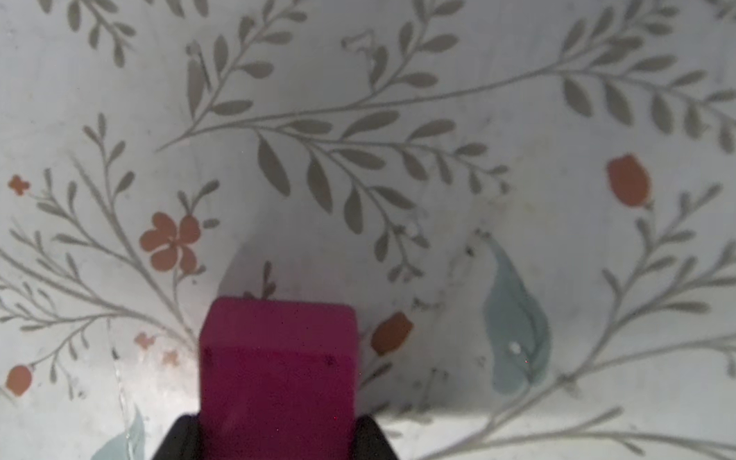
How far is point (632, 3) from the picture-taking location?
0.082 m

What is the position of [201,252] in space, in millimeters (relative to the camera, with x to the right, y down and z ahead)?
(-34, 4, 91)

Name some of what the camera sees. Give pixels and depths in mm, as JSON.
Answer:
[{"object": "pink block", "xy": [277, 383], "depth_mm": 86}]

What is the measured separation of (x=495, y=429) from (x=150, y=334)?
0.251 feet

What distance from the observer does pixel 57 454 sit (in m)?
0.107

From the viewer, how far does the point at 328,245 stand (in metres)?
0.093

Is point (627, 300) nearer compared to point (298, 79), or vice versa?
point (298, 79)

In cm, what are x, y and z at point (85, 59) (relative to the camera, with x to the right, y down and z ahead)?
(-5.2, -2.9, 7.6)

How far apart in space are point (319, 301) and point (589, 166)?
5.5cm

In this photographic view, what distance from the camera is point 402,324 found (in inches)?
3.95

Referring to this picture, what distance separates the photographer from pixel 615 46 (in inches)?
3.31

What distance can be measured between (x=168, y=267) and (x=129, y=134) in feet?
0.087

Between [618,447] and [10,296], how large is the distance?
0.133 metres

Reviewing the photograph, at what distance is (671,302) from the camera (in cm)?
10.2

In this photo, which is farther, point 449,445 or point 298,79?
point 449,445

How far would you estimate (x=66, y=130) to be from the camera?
80 mm

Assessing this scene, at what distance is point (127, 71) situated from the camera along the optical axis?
0.077 metres
